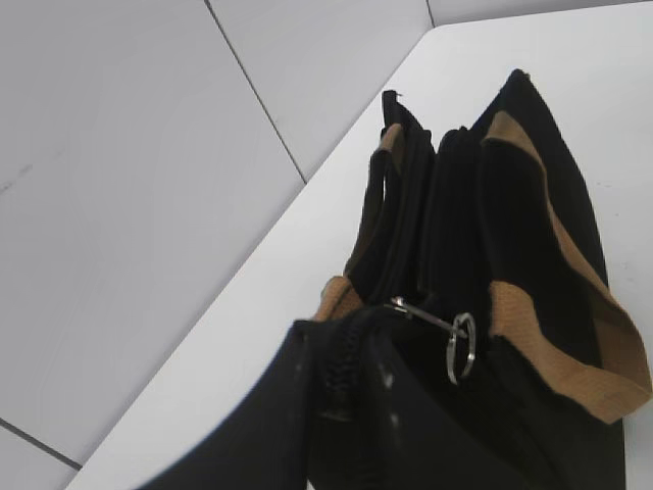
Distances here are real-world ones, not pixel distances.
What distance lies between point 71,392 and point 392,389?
17.77 inches

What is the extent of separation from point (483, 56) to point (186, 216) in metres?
0.401

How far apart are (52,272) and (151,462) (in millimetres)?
183

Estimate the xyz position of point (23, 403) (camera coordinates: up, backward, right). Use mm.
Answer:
(-145, -422, -256)

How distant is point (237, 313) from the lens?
512mm

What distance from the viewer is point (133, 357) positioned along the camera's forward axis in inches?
19.18

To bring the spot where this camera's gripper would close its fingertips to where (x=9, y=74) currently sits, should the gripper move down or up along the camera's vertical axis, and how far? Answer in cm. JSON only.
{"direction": "up", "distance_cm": 13.9}

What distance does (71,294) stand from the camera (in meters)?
0.423

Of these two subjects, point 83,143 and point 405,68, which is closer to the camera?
point 83,143

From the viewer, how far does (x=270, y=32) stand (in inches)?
20.01

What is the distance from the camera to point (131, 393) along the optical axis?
0.494 m

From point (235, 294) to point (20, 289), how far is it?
19.8cm

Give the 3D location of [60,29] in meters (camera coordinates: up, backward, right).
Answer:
(0.144, -0.362, -0.193)

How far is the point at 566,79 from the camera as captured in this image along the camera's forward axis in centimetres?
52.2

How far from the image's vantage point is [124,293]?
0.460 metres

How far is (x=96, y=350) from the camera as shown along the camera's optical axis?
0.458 metres

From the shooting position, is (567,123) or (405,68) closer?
(567,123)

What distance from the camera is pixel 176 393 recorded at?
478mm

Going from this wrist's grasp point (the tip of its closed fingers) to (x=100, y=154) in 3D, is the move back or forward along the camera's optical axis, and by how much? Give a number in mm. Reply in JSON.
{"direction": "forward", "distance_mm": 284}

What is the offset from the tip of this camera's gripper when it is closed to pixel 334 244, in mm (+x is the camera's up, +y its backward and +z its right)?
(18, -394, 2)

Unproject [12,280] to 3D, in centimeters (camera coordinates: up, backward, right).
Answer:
(-3.8, -38.5, -24.1)

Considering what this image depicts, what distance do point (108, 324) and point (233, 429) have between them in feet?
1.403

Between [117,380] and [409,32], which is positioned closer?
[117,380]

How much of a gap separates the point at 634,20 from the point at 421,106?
0.767ft

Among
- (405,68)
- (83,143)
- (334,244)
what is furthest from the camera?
(405,68)

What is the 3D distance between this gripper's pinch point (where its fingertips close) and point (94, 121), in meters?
0.351

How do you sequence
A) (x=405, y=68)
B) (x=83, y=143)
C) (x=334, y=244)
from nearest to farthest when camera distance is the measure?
(x=83, y=143)
(x=334, y=244)
(x=405, y=68)
